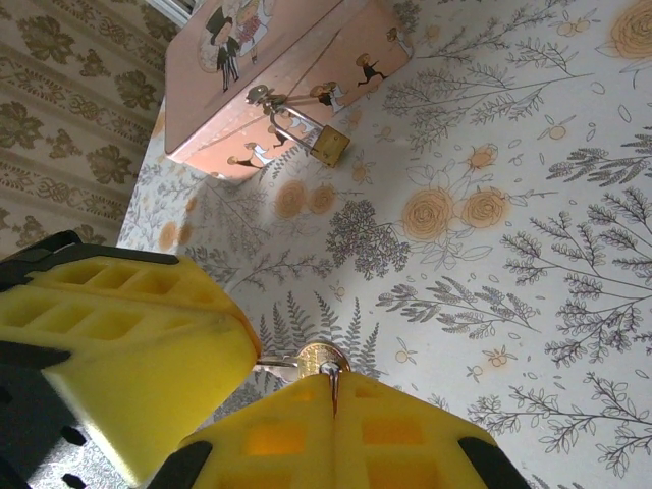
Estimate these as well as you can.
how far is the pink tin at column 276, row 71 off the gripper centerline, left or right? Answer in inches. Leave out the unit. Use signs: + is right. -1.7
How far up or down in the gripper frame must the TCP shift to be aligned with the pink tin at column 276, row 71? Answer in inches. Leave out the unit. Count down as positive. -2.3
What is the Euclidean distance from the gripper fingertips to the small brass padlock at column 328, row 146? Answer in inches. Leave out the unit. 10.9
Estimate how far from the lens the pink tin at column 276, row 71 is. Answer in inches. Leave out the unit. 12.5
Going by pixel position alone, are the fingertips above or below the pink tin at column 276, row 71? below
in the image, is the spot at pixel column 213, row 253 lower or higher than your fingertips higher
